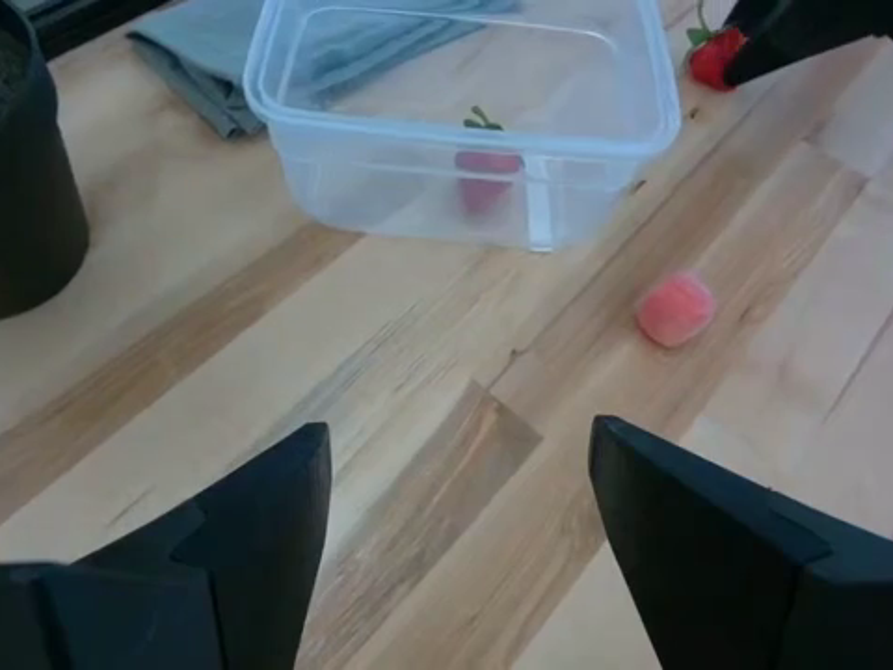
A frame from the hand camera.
wrist image vertical delta from the tool axis to the strawberry at 717,45 = up: 100 millimeters
the strawberry at 717,45 left or right of hand = right
the strawberry at 717,45 forward separation from fingertips along the gripper's axis = 304 millimeters
